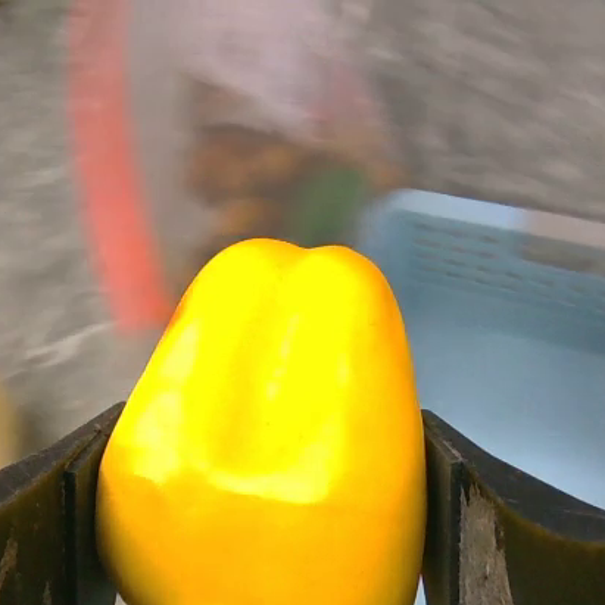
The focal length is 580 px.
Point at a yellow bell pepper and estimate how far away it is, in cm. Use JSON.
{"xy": [262, 486], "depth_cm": 10.2}
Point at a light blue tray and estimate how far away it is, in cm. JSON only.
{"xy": [589, 349], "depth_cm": 30.4}
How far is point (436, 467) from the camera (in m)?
0.113
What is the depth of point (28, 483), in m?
0.090
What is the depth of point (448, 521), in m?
0.101
